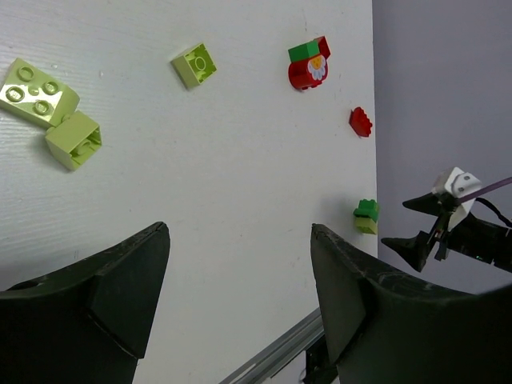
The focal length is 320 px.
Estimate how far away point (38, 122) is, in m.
0.23
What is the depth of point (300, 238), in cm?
50.1
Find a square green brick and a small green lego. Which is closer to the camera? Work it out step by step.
Square green brick: at (33, 95), depth ≈ 21.2 cm
Small green lego: at (194, 66), depth ≈ 31.1 cm
Depths: 21.2 < 31.1
Answer: square green brick
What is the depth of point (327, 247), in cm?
11.4
